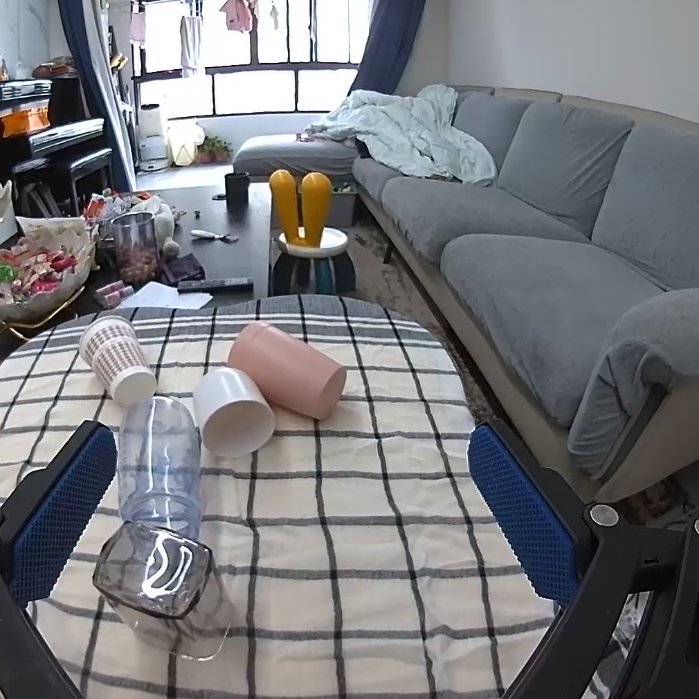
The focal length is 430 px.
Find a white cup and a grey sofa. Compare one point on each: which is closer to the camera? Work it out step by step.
White cup: at (231, 411), depth ≈ 35.7 cm
Grey sofa: at (596, 255), depth ≈ 103.8 cm
Compare the depths: 35.7 < 103.8
Closer to the camera: white cup
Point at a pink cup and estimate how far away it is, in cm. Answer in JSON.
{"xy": [286, 369], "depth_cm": 40.8}
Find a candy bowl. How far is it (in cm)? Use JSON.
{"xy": [34, 273], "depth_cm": 74.2}
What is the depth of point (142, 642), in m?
0.212
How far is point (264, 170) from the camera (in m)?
2.526
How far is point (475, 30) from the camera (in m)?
2.384
